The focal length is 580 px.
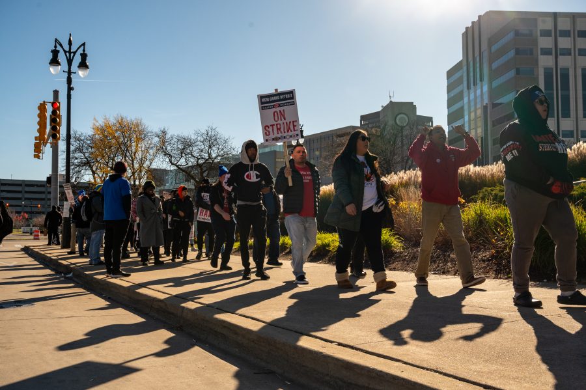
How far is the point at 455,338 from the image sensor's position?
409cm

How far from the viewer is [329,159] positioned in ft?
225

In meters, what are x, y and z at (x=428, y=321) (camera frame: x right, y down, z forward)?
(1.11, 1.03, 4.77)

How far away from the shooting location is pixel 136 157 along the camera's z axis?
151ft

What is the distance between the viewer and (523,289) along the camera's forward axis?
5.38m

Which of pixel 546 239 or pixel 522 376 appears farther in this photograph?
pixel 546 239

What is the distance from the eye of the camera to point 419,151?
6.88 metres

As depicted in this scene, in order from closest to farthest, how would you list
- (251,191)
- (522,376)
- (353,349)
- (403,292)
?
(522,376), (353,349), (403,292), (251,191)

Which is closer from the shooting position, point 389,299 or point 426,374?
point 426,374

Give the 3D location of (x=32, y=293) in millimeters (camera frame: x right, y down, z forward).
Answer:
(-3853, 1462, 8602)

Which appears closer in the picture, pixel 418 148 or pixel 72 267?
pixel 418 148

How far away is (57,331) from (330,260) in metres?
6.48

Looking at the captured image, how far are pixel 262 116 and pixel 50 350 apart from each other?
17.3ft

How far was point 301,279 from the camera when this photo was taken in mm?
7797

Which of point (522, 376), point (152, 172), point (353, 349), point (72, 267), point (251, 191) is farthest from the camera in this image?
point (152, 172)

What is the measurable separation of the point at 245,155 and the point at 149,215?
15.3ft

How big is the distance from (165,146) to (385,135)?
20227 mm

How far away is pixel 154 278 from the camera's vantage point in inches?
353

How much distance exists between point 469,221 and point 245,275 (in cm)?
379

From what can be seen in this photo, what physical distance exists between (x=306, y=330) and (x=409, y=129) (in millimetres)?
70192

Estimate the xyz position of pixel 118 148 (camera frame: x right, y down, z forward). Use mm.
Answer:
(-13510, -3586, 45156)

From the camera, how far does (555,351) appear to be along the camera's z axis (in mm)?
3617

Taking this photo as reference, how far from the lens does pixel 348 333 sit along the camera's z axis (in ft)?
14.3
